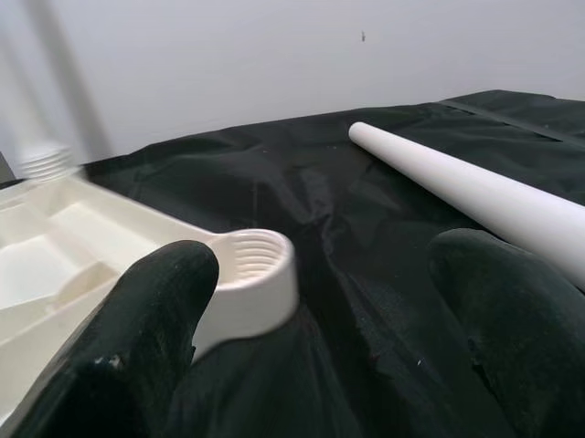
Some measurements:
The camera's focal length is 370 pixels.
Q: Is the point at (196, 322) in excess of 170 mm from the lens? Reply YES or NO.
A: NO
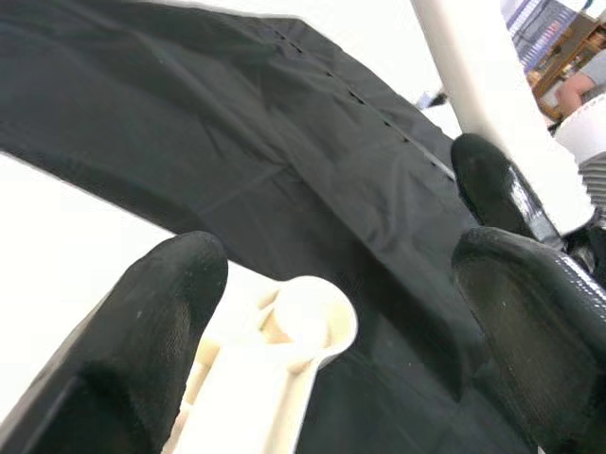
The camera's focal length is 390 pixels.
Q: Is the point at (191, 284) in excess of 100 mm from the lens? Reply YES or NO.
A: NO
